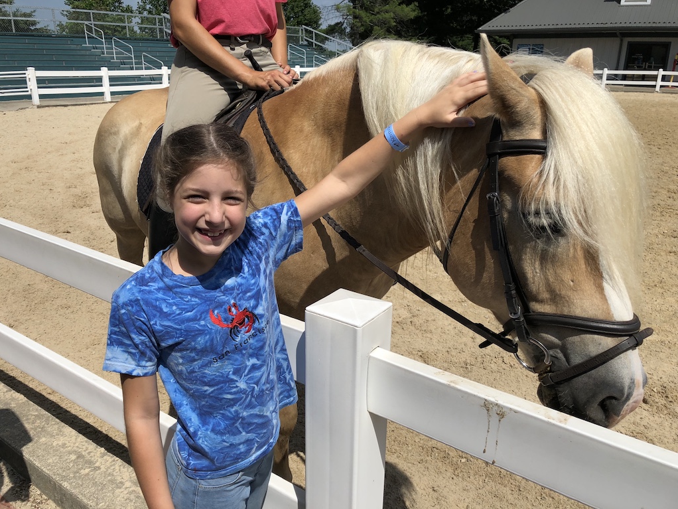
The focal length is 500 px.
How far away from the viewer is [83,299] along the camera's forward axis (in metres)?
4.79

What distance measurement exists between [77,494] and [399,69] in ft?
7.02

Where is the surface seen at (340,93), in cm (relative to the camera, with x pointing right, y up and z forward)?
(1, 66, 203)

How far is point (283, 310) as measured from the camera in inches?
89.4

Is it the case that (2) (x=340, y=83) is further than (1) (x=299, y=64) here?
No

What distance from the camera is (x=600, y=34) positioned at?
26383 millimetres

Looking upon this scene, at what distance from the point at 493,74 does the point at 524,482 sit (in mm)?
2089

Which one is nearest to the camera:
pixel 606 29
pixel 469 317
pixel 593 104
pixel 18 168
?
pixel 593 104

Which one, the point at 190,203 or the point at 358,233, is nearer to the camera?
the point at 190,203

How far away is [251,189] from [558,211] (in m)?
0.83

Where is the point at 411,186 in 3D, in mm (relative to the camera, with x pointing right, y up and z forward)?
(250, 235, 1708)

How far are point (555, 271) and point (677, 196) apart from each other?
243 inches

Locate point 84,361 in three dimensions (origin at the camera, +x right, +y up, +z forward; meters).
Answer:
(-1.90, -0.80, 3.72)

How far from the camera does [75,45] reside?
2204cm

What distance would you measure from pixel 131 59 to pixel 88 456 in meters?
24.3

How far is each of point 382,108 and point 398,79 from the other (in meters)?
0.11

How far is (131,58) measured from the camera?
22.9 metres

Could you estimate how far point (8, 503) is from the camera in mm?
2237

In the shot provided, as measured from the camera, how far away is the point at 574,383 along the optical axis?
1.44 m

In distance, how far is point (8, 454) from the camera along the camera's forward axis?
2.42 m

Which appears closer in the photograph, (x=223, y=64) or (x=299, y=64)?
(x=223, y=64)

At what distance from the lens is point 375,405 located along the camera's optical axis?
1.24 m

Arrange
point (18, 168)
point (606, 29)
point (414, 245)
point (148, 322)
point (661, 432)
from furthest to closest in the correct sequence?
point (606, 29)
point (18, 168)
point (661, 432)
point (414, 245)
point (148, 322)
